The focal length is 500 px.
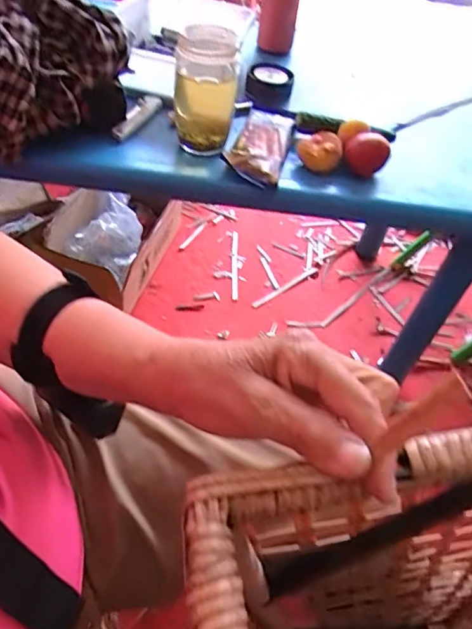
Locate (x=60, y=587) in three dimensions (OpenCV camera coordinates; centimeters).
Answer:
(-10.7, 16.7, 30.5)

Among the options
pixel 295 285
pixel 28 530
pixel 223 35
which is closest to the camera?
pixel 28 530

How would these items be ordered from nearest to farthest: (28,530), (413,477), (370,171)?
(413,477), (28,530), (370,171)

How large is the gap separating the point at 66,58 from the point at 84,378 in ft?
1.420

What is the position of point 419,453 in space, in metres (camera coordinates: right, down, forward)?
(0.089, 0.067, 0.242)

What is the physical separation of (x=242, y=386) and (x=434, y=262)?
1.219 metres

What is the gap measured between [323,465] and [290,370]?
0.048 m

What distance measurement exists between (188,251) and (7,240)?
832mm

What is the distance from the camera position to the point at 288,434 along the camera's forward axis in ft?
0.787

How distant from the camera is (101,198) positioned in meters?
1.005

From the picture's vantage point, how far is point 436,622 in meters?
0.702

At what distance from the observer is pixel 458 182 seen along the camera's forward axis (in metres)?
0.913

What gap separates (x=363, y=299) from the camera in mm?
1167

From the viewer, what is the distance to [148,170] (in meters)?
0.616

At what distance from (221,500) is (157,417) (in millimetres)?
175

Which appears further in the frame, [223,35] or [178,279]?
[178,279]

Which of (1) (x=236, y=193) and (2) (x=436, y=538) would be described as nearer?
(2) (x=436, y=538)

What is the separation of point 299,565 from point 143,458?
5.45 inches

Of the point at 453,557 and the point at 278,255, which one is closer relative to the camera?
the point at 453,557

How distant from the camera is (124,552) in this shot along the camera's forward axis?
0.364m

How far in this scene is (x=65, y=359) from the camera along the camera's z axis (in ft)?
0.989

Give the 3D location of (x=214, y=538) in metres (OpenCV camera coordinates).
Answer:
(-0.010, 0.101, 0.225)

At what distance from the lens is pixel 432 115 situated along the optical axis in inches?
31.21
